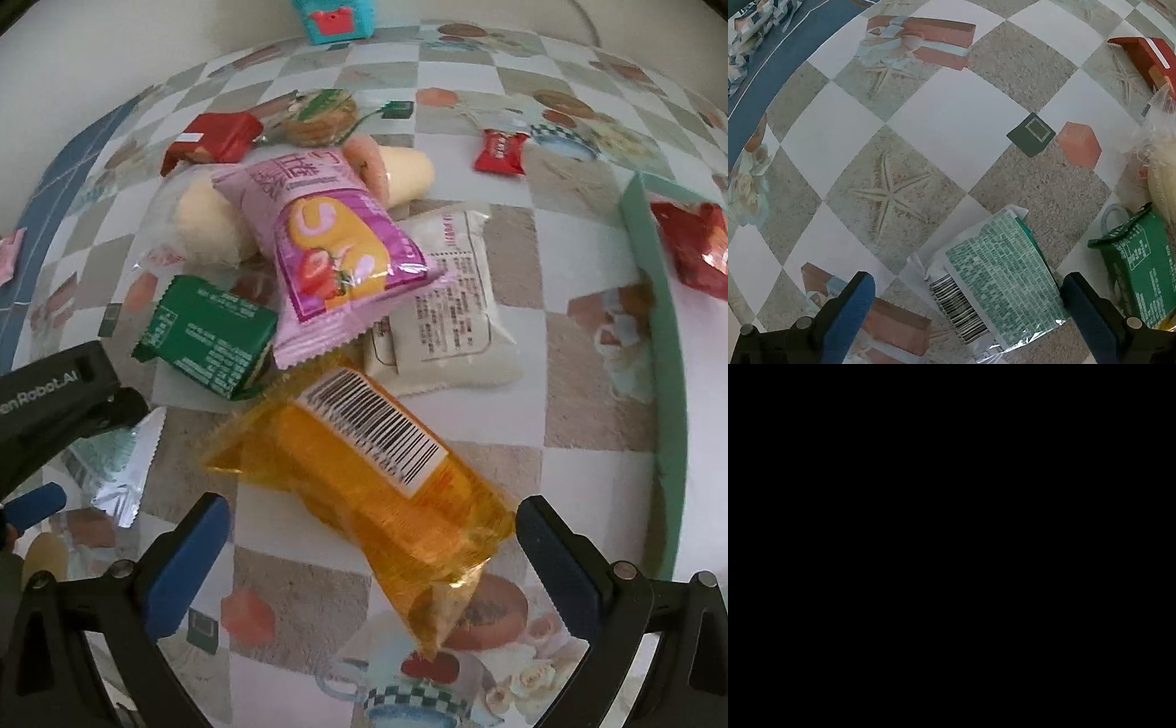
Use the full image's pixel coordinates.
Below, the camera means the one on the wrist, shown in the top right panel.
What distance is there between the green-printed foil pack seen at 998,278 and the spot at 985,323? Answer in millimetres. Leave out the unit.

21

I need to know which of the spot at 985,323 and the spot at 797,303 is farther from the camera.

spot at 797,303

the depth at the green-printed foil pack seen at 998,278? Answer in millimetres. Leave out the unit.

92

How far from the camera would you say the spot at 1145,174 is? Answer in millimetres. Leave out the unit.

117

